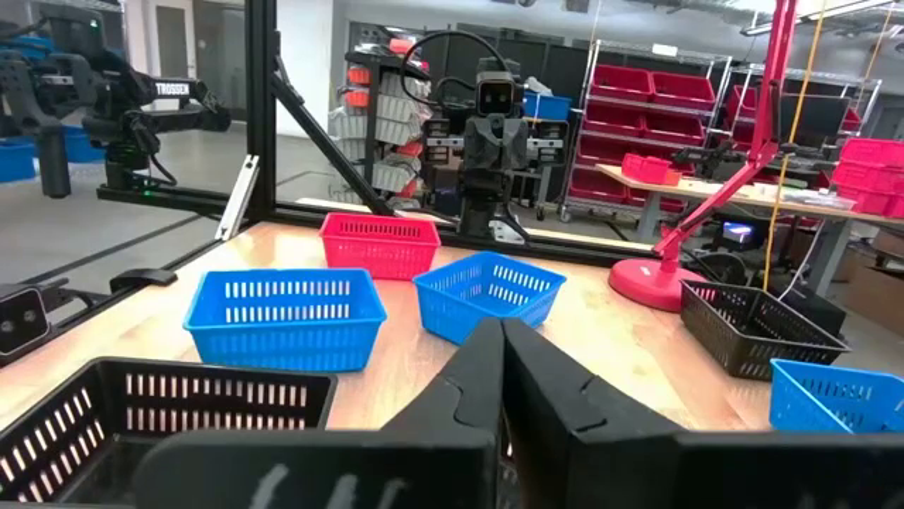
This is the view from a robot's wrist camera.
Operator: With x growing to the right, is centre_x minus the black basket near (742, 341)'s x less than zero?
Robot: Yes.
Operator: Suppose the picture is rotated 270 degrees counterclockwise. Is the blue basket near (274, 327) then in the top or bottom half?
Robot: Top.
